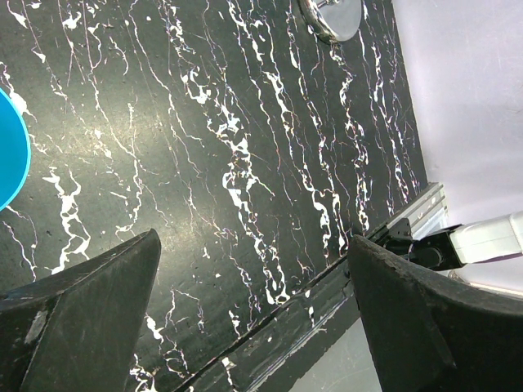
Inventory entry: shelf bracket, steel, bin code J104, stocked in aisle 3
Question: In order to align with the blue disc at 12,151, should the arm translate left or right?
Answer: left

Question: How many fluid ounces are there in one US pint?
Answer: There are 16 US fluid ounces in one US pint.

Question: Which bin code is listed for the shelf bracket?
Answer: J104

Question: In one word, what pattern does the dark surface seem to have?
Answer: Marbled

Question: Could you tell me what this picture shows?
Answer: It shows a black surface with white marble-like veins seen from above, with two dark gripper fingers at the bottom, part of a bright blue rounded object at the left and part of a shiny metallic object at the top.

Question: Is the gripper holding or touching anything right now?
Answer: No, the gripper's dark fingers look open and empty.

